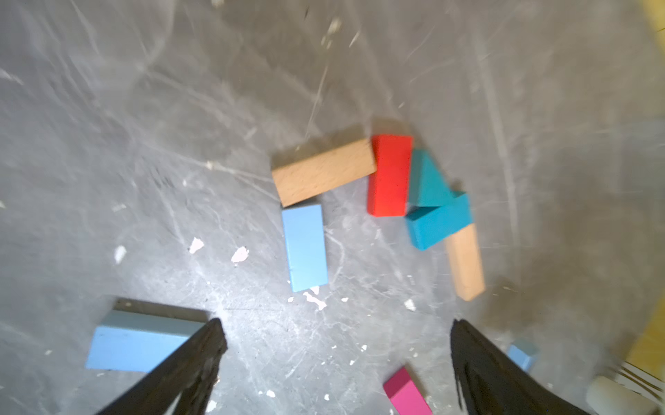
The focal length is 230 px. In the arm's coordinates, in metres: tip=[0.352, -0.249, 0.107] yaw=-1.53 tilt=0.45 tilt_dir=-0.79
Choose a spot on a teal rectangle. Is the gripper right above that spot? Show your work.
Teal rectangle: pixel (440, 222)
Going straight down, the gripper lands at: (296, 258)
Offset right in the image ≈ 0.127 m
Offset up in the image ≈ 0.015 m
Image right, in the arm's axes = (cos(yaw), sin(yaw)) = (cos(-1.53), sin(-1.53)) = (0.041, -0.999)
Image up, in the arm's axes = (-sin(yaw), cos(yaw)) = (0.999, 0.041)
Move = offset right × image right + offset up × image up = 0.127 × (0.041, -0.999) + 0.015 × (0.999, 0.041) = (0.020, -0.126) m
New position = tip + move = (0.352, -0.249) + (0.020, -0.126) = (0.372, -0.375) m
Distance to move = √(0.020² + (-0.126)²) = 0.128 m
Lined up (within 0.02 m)? 0.128 ≥ 0.02, so no
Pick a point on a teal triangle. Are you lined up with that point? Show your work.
Teal triangle: pixel (429, 183)
Going straight down, the gripper lands at: (296, 258)
Offset right in the image ≈ 0.101 m
Offset up in the image ≈ 0.050 m
Image right, in the arm's axes = (cos(yaw), sin(yaw)) = (cos(-1.53), sin(-1.53)) = (0.041, -0.999)
Image up, in the arm's axes = (-sin(yaw), cos(yaw)) = (0.999, 0.041)
Move = offset right × image right + offset up × image up = 0.101 × (0.041, -0.999) + 0.050 × (0.999, 0.041) = (0.054, -0.099) m
New position = tip + move = (0.352, -0.249) + (0.054, -0.099) = (0.406, -0.348) m
Distance to move = √(0.054² + (-0.099)²) = 0.113 m
Lined up (within 0.02 m)? 0.113 ≥ 0.02, so no
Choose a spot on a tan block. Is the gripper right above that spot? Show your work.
Tan block: pixel (324, 173)
Going straight down, the gripper lands at: (296, 258)
Offset right in the image ≈ 0.021 m
Offset up in the image ≈ 0.058 m
Image right, in the arm's axes = (cos(yaw), sin(yaw)) = (cos(-1.53), sin(-1.53)) = (0.041, -0.999)
Image up, in the arm's axes = (-sin(yaw), cos(yaw)) = (0.999, 0.041)
Move = offset right × image right + offset up × image up = 0.021 × (0.041, -0.999) + 0.058 × (0.999, 0.041) = (0.059, -0.019) m
New position = tip + move = (0.352, -0.249) + (0.059, -0.019) = (0.411, -0.268) m
Distance to move = √(0.059² + (-0.019)²) = 0.062 m
Lined up (within 0.02 m)? 0.062 ≥ 0.02, so no
